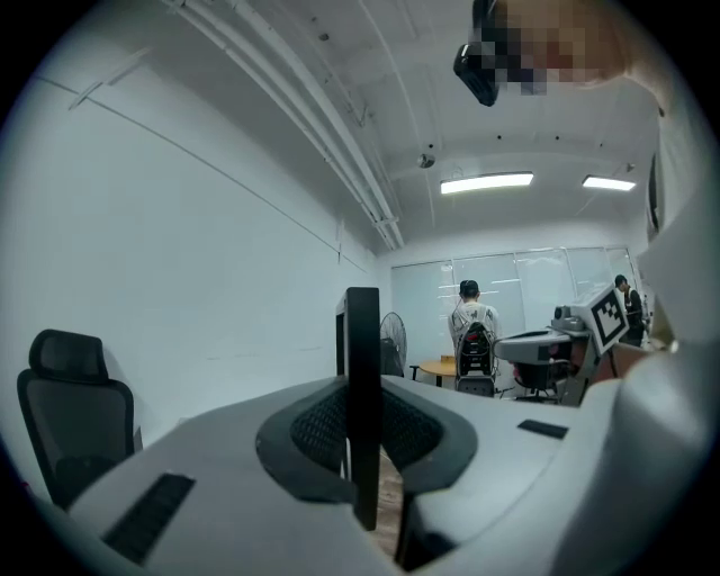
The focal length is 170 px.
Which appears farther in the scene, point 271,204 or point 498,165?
point 498,165

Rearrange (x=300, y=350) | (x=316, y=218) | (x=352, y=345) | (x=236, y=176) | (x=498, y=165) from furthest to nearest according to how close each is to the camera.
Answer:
(x=498, y=165) > (x=316, y=218) > (x=300, y=350) > (x=236, y=176) > (x=352, y=345)

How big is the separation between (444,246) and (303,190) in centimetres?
232.9

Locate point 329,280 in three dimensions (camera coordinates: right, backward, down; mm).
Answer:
(-319, -1703, -79)

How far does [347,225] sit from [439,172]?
167.4 centimetres

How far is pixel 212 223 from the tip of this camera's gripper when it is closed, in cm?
106.1

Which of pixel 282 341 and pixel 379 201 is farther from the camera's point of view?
pixel 379 201

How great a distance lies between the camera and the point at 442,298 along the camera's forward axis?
2.523 meters

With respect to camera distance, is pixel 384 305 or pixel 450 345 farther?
pixel 384 305

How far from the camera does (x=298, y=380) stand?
1183 millimetres

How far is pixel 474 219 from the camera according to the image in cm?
250.9

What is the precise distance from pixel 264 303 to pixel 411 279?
2327mm

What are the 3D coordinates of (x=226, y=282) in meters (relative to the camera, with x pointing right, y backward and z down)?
(-0.723, -0.780, -0.030)

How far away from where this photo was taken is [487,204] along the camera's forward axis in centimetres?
243.3

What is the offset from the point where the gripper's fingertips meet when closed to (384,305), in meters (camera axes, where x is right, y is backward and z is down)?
(0.396, -2.758, 0.237)

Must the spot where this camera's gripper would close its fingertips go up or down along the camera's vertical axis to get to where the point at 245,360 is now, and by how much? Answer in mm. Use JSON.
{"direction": "down", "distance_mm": 364}

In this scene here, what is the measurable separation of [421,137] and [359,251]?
1.862m

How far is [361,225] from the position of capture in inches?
104.72

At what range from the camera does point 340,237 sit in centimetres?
199.0

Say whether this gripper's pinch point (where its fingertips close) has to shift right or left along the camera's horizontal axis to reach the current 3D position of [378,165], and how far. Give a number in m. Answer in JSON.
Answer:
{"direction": "right", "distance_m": 0.209}

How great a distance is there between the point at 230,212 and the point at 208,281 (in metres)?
0.421

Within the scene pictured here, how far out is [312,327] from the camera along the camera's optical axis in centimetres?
140.8

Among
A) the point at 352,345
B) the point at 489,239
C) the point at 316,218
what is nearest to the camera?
the point at 352,345

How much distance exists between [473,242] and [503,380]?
2212 millimetres

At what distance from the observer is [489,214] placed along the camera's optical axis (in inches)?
94.59

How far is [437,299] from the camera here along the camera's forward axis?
2.558m

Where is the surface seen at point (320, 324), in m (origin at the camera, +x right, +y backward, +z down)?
(-0.370, -1.512, 0.331)
